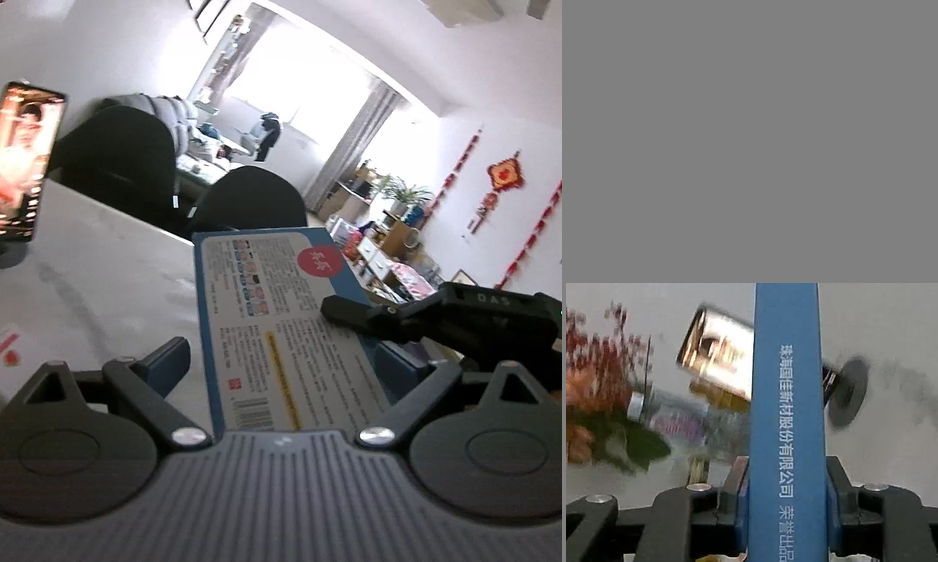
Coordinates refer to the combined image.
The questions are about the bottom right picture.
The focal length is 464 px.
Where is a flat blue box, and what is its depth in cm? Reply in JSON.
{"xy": [786, 426], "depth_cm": 12.3}
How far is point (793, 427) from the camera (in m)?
0.123
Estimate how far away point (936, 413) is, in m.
0.365
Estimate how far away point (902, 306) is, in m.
0.477
